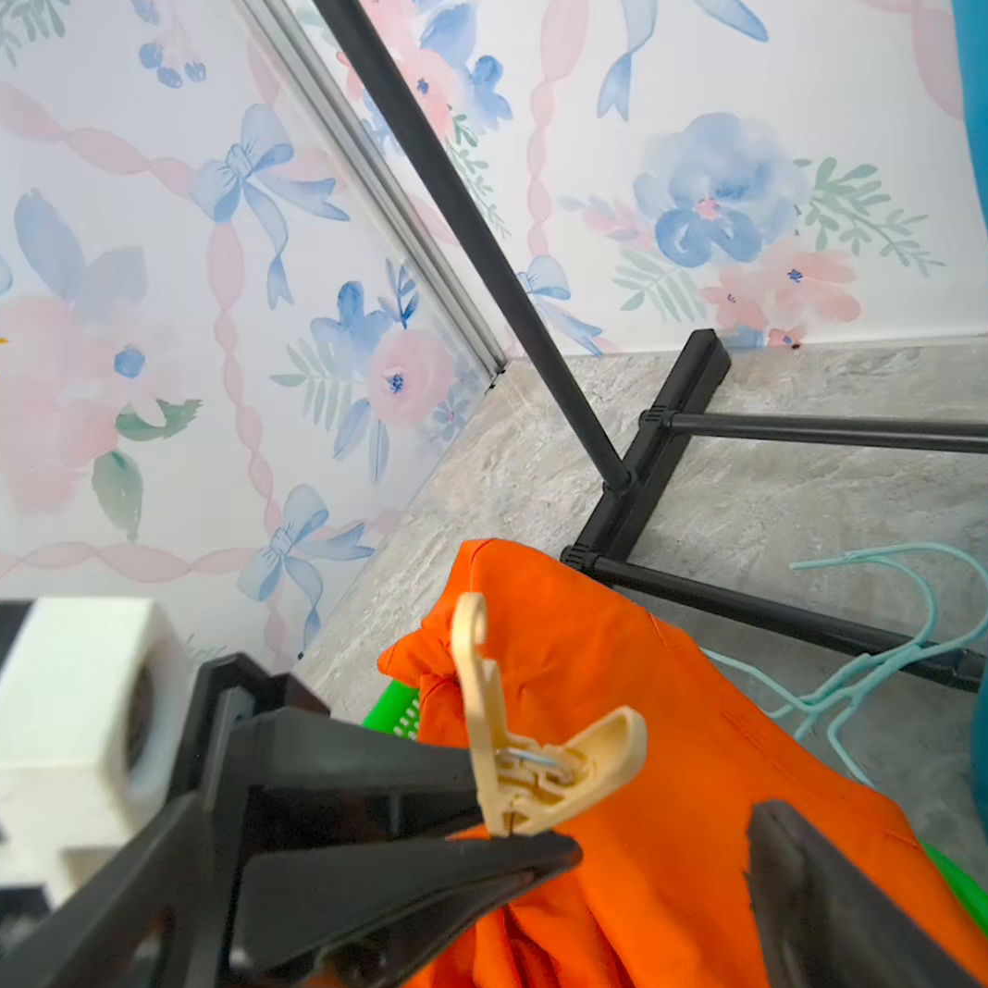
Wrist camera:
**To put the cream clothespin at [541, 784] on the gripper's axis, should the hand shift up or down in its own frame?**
down

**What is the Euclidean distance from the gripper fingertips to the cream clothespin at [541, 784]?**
4.5 cm

